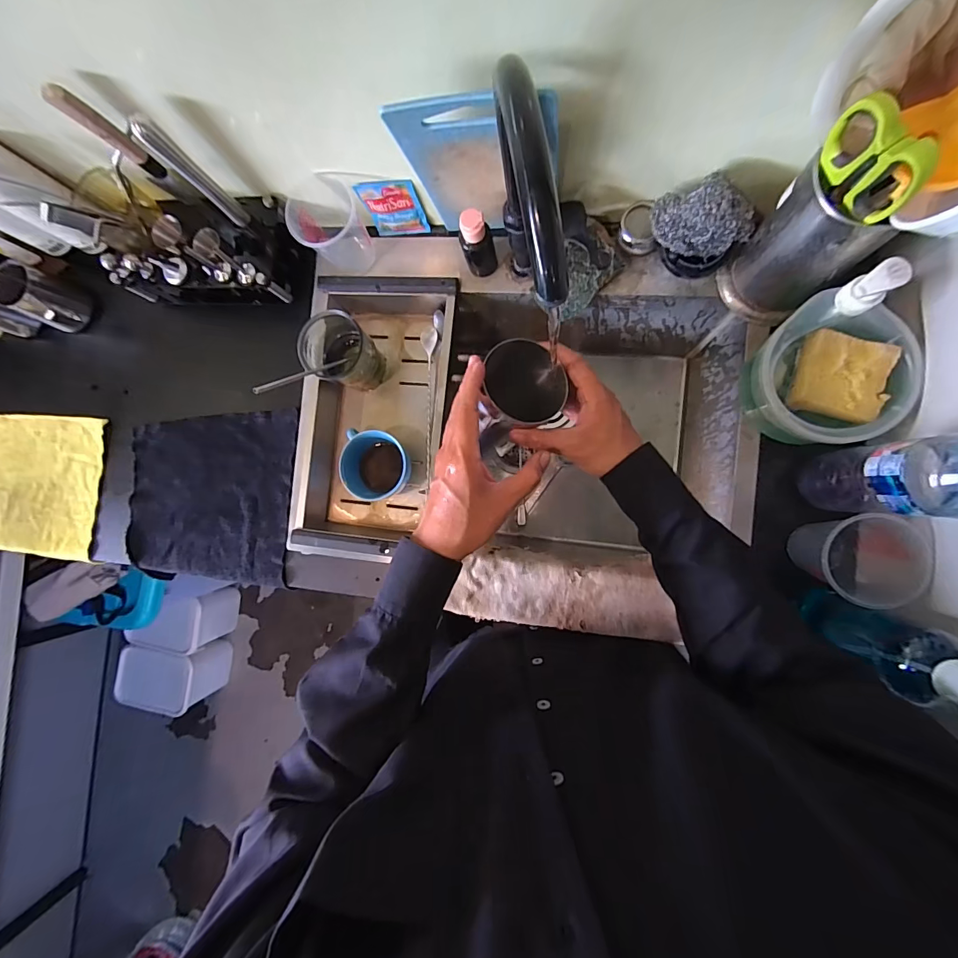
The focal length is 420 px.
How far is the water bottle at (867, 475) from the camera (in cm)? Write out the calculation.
Edge pixels: (796, 477), (957, 477)
Actual size ≈ 14.3 cm
Size in the image = 957 - 796 = 161 px
Distance from the camera = focal length · actual size / size in the image = 420 · 14.3 / 161 = 37.3 cm
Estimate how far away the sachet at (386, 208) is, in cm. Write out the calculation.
Edge pixels: (352, 185), (430, 232)
Actual size ≈ 11.9 cm
Size in the image = √((430 - 352)² + (232 - 185)²) = 91 px
Distance from the camera = focal length · actual size / size in the image = 420 · 11.9 / 91 = 54.9 cm
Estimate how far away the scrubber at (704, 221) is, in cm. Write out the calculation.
Edge pixels: (656, 241), (749, 200)
Actual size ≈ 10.7 cm
Size in the image = √((749 - 656)² + (241 - 200)²) = 102 px
Distance from the camera = focal length · actual size / size in the image = 420 · 10.7 / 102 = 44.1 cm
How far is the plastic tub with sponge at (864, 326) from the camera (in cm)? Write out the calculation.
Edge pixels: (743, 374), (924, 374)
Actual size ≈ 19.2 cm
Size in the image = 924 - 743 = 181 px
Distance from the camera = focal length · actual size / size in the image = 420 · 19.2 / 181 = 44.6 cm
